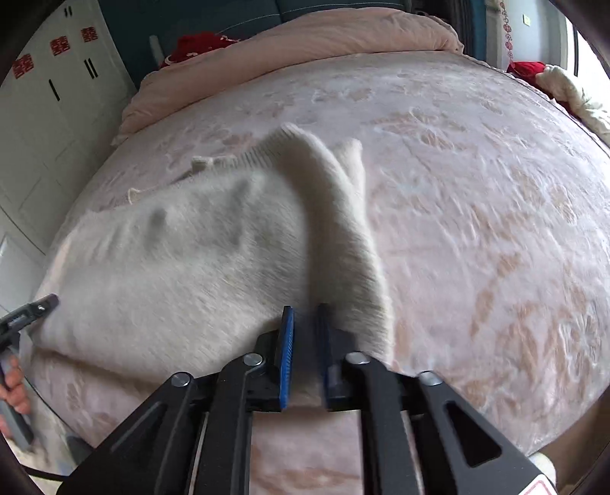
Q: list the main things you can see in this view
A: A cream knit garment on a pink patterned bed cover, a rolled pink blanket, a dark green headboard, white cabinets with red decorations, some red and white fabric, black gripper jaws, and a hand holding another black device at the left.
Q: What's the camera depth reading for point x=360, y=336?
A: 0.103 m
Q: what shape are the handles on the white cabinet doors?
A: They're thin, straight vertical bars.
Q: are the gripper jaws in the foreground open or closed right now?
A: The jaws are slightly open, with a gap between the two fingertips.
